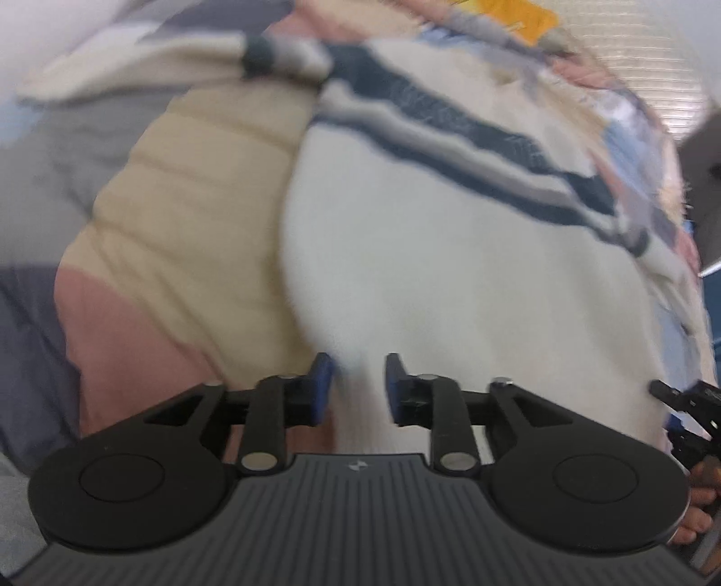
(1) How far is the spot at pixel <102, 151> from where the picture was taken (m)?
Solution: 0.231
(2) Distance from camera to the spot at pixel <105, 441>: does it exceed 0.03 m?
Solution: Yes
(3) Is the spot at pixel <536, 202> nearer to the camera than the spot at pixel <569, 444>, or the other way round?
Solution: spot at pixel <569, 444>
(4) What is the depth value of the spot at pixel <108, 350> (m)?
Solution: 0.167
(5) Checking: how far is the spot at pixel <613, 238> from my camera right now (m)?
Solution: 0.426
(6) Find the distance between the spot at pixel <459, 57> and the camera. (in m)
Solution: 0.461
